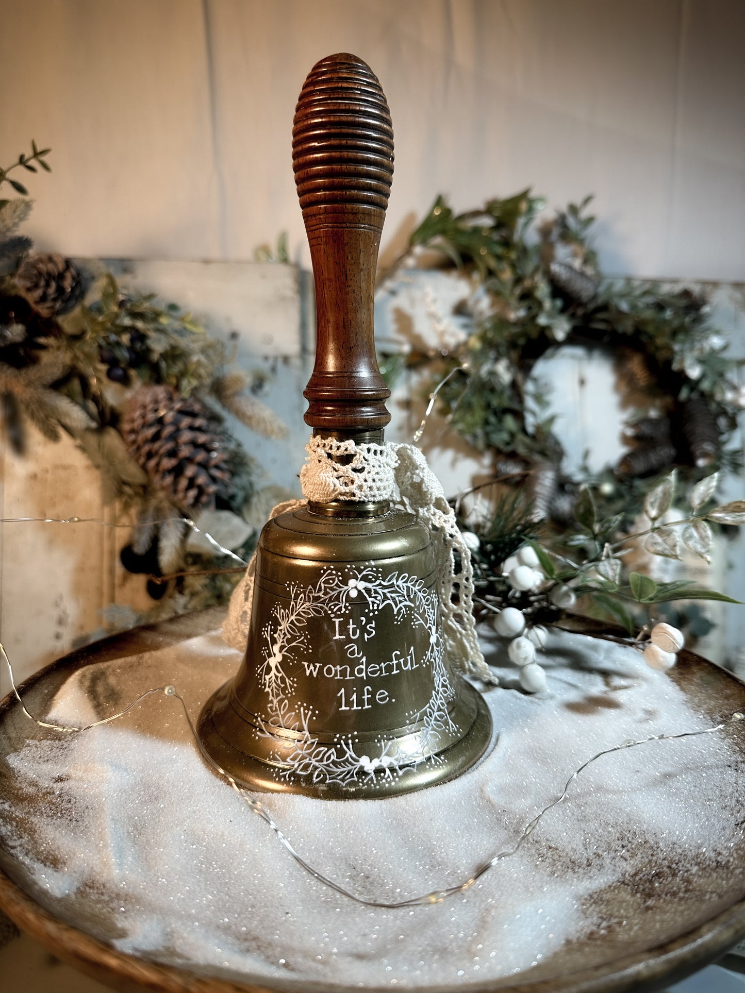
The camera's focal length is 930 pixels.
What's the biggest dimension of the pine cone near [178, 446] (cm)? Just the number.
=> 7.2
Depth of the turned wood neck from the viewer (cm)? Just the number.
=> 30.8
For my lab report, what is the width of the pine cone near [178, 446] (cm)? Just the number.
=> 4.8
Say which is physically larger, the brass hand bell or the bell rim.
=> brass hand bell
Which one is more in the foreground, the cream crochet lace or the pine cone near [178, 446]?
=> cream crochet lace
